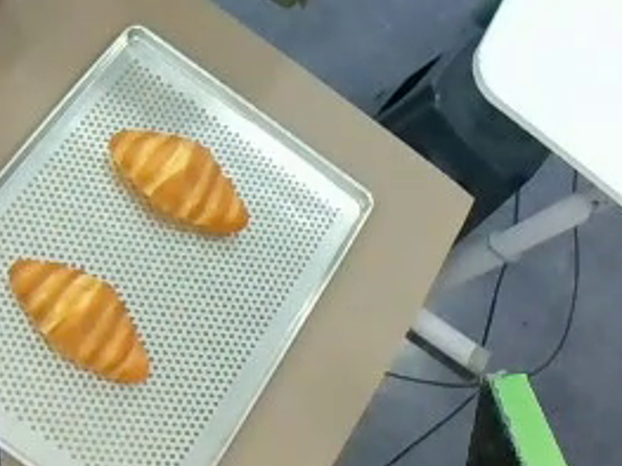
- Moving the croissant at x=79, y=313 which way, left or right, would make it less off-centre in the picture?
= right
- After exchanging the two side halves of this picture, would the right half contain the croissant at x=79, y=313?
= yes
